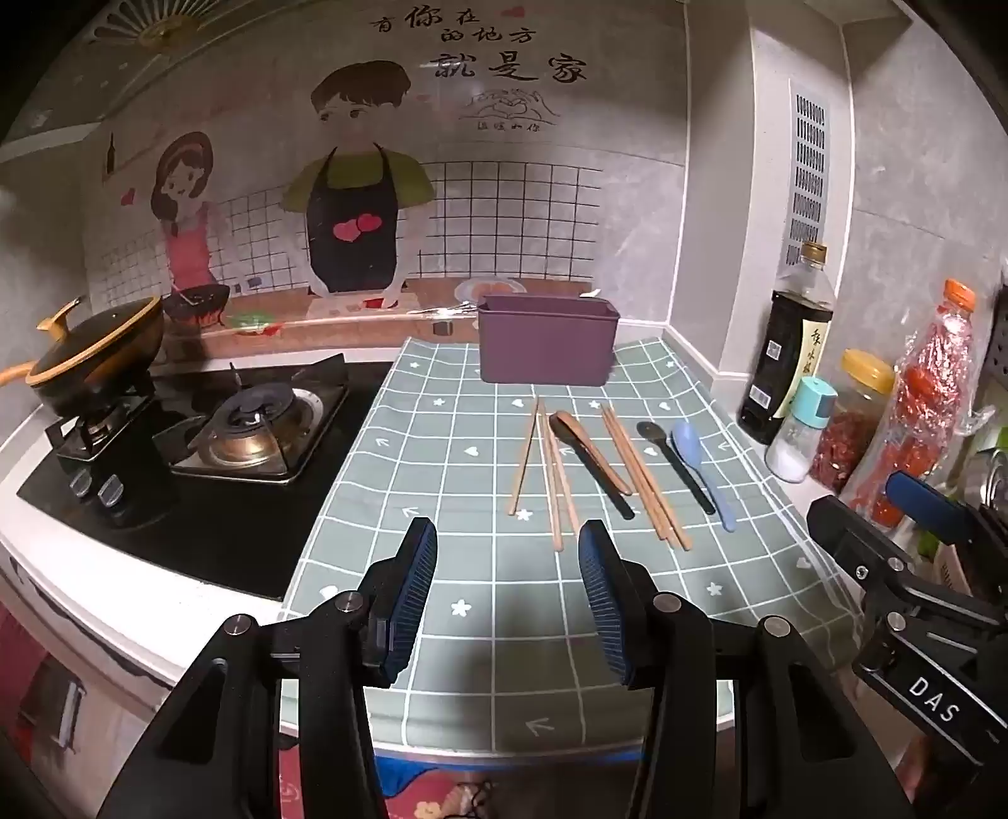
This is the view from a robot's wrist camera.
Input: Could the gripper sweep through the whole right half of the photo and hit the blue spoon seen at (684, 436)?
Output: Yes
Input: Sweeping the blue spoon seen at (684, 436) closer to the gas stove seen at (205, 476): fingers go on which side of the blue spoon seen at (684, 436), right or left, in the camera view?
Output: Right
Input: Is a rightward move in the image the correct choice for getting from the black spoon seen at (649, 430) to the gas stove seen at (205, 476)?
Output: No
